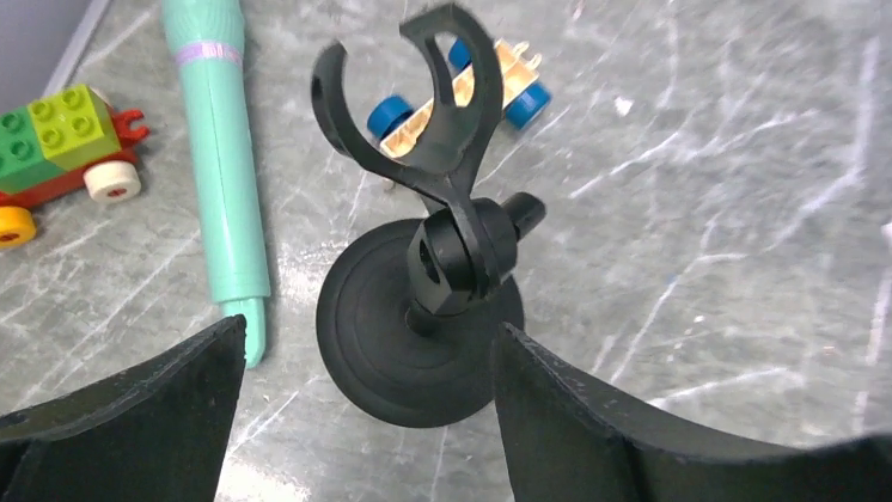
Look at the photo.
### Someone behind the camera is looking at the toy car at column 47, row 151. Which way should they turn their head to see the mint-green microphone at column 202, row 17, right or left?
right

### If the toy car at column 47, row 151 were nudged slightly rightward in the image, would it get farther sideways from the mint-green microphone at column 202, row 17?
no

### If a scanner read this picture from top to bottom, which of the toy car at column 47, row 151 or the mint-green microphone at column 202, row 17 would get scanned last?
the toy car

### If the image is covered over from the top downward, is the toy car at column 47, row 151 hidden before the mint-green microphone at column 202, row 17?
no

